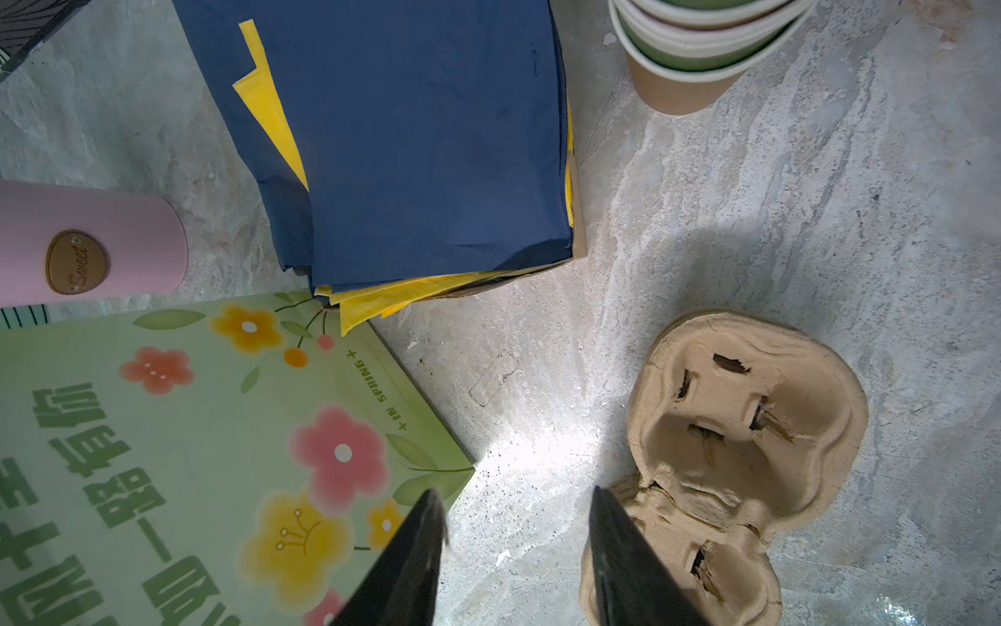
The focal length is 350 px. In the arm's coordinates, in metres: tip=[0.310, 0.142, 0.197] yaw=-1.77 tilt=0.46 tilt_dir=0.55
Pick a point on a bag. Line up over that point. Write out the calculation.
Bag: pixel (162, 432)
Spot straight below the gripper: (588, 343)
Gap right in the image ~ -0.175 m
Gap up in the image ~ -0.013 m
Image right, in the arm's axes = (cos(yaw), sin(yaw)) = (cos(-1.77), sin(-1.77)) = (-0.198, -0.980)
Image up, in the arm's axes = (-sin(yaw), cos(yaw)) = (0.980, -0.198)
Move = gap right * image right + gap up * image up = -0.175 * (-0.198, -0.980) + (-0.013) * (0.980, -0.198) = (0.022, 0.174) m
New position = tip + move = (0.310, 0.142) + (0.022, 0.174) = (0.332, 0.316) m
Distance to move = sqrt(0.022**2 + 0.174**2) = 0.175 m
Lined up already (within 0.02 m)? 0.175 >= 0.02, so no
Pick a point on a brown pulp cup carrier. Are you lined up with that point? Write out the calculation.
Brown pulp cup carrier: pixel (743, 421)
Spot straight below the gripper: (588, 343)
Gap right in the image ~ 0.101 m
Gap up in the image ~ -0.036 m
Image right, in the arm's axes = (cos(yaw), sin(yaw)) = (cos(-1.77), sin(-1.77)) = (-0.198, -0.980)
Image up, in the arm's axes = (-sin(yaw), cos(yaw)) = (0.980, -0.198)
Move = gap right * image right + gap up * image up = 0.101 * (-0.198, -0.980) + (-0.036) * (0.980, -0.198) = (-0.055, -0.092) m
New position = tip + move = (0.310, 0.142) + (-0.055, -0.092) = (0.255, 0.050) m
Distance to move = sqrt((-0.055)**2 + (-0.092)**2) = 0.107 m
Lined up (within 0.02 m)? 0.107 >= 0.02, so no
